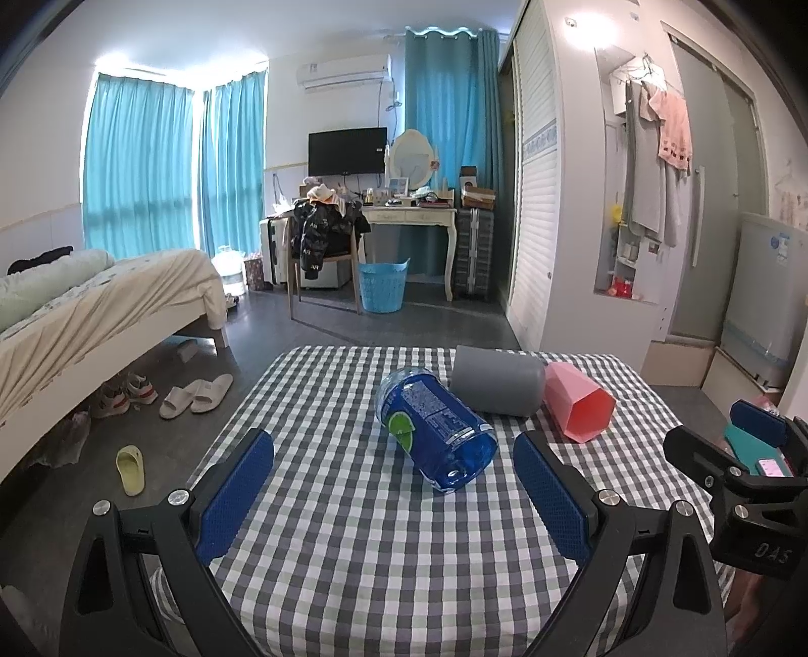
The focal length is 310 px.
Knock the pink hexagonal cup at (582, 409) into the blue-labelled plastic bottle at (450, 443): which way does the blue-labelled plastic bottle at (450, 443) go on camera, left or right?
Left.

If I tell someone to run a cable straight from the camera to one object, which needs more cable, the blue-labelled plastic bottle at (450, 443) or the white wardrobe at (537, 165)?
The white wardrobe.

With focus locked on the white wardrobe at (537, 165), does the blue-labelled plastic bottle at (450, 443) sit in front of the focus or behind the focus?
In front of the focus.

